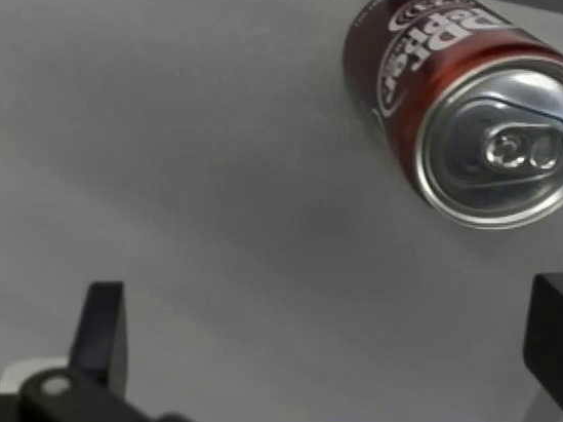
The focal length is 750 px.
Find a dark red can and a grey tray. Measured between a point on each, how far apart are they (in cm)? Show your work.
Dark red can: pixel (436, 69), depth ≈ 21.8 cm
Grey tray: pixel (36, 120), depth ≈ 32.3 cm
Gap across the image ≈ 13.8 cm
Depth gap = 32.3 - 21.8 = 10.5 cm
Straight-line distance = √(gap across the image² + depth gap²) = √(13.8² + 10.5²) = 17.3 cm
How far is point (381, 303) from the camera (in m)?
0.367
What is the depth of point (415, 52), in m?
0.235
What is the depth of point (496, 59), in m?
0.205
